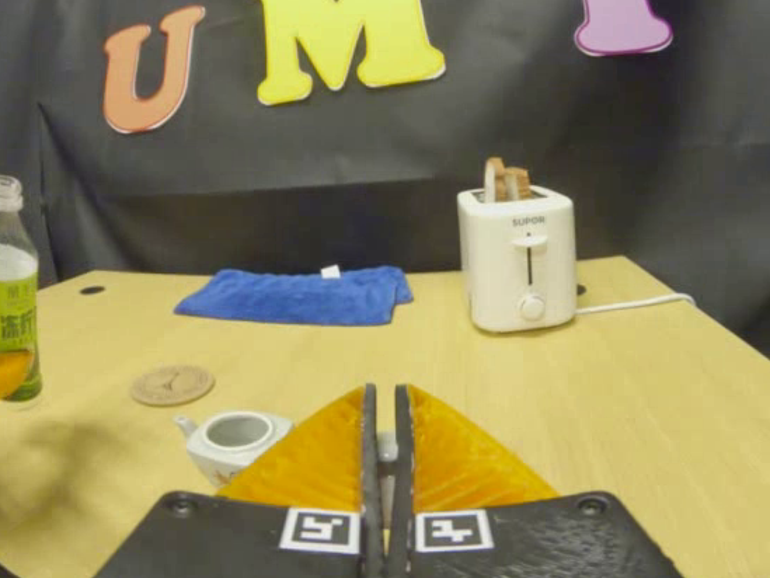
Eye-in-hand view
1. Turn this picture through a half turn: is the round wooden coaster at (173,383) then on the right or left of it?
Right.
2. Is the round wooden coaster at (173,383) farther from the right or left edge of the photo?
Right.
